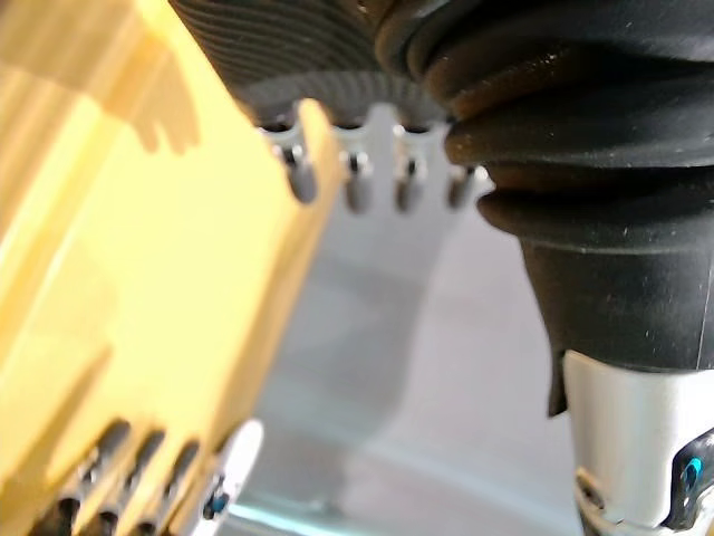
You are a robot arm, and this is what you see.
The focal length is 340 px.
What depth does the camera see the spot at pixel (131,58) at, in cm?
13.8
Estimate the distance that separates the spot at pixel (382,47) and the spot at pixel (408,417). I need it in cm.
65.2
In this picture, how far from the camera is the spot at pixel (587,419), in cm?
9.2
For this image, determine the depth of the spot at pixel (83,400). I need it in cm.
17.9
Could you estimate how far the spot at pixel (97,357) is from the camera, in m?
0.179
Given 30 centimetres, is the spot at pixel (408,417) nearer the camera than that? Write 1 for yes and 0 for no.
0
